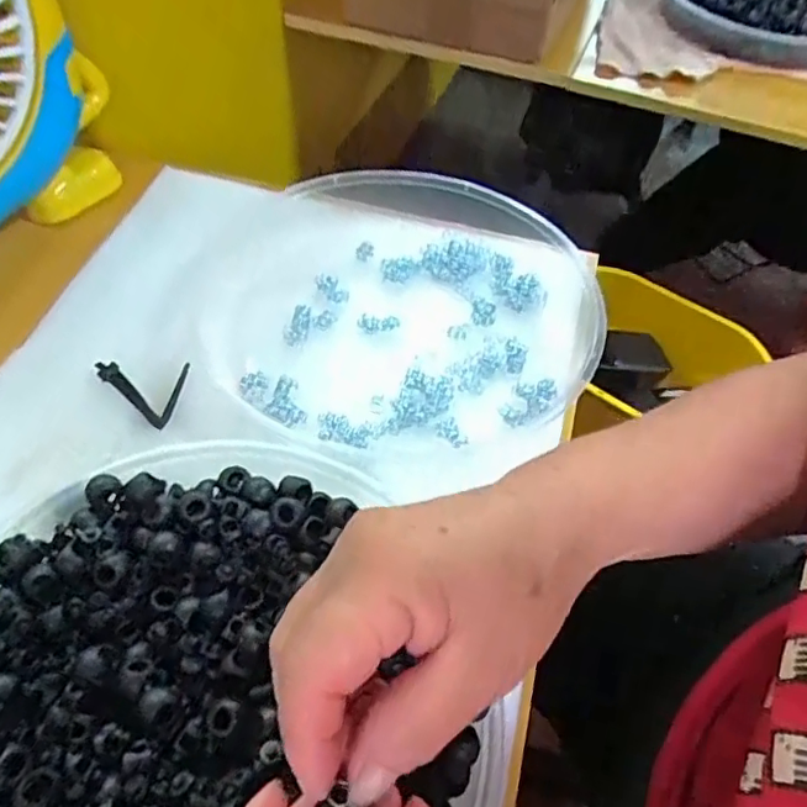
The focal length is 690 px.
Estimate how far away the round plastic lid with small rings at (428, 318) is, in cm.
42.7
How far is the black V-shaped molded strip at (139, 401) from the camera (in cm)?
38.9
